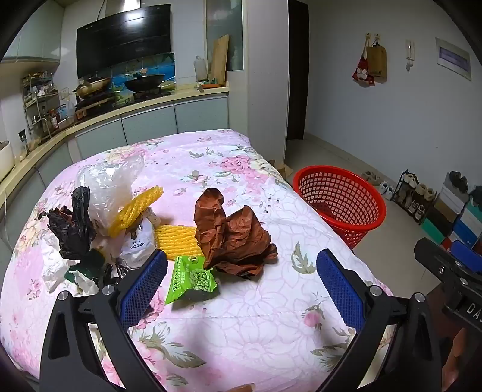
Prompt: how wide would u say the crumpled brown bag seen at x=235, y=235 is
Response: Somewhere near 5.9 cm.

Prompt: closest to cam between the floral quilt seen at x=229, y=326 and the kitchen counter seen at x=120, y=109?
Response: That's the floral quilt.

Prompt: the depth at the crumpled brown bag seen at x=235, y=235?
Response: Close to 15.8 cm.

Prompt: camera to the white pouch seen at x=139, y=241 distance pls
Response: The white pouch seen at x=139, y=241 sits about 18.4 cm away.

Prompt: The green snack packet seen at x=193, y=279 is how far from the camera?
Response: It's 15.8 cm away.

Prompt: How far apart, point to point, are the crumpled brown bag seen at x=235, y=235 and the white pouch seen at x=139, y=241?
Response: Looks like 11.4 cm.

